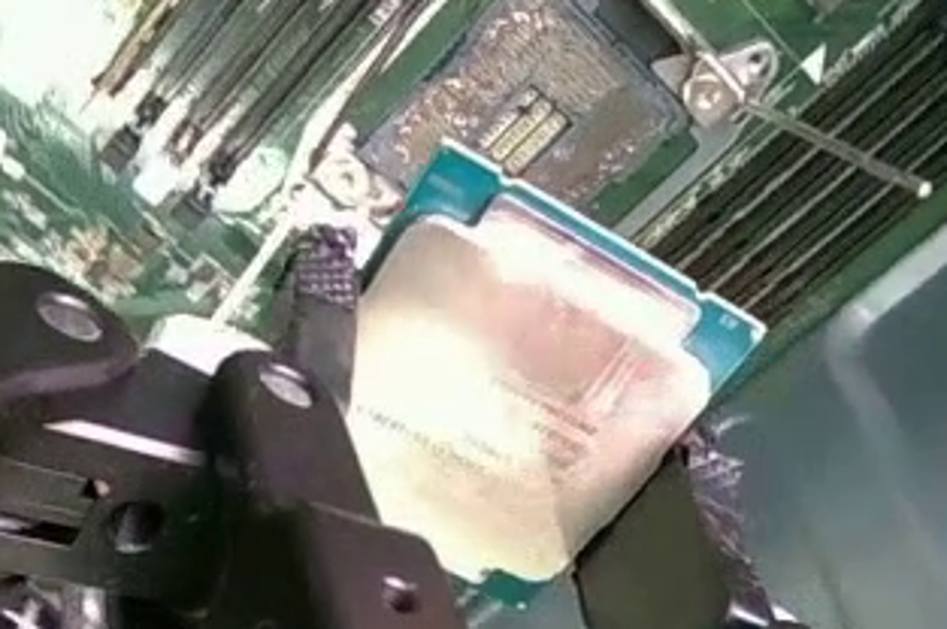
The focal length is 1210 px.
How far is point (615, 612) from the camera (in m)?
0.146
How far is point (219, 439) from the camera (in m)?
0.105
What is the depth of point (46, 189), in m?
0.292
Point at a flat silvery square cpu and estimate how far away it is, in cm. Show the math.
Location: (530, 379)
Opposite edges: (361, 297), (648, 472)
Size in pixels = sqrt((648 - 361)^2 + (472 - 297)^2) = 336 px
True size: about 4.2 cm
Depth = focal length * true size / size in pixels = 1210 * 4.2 / 336 = 15.1 cm
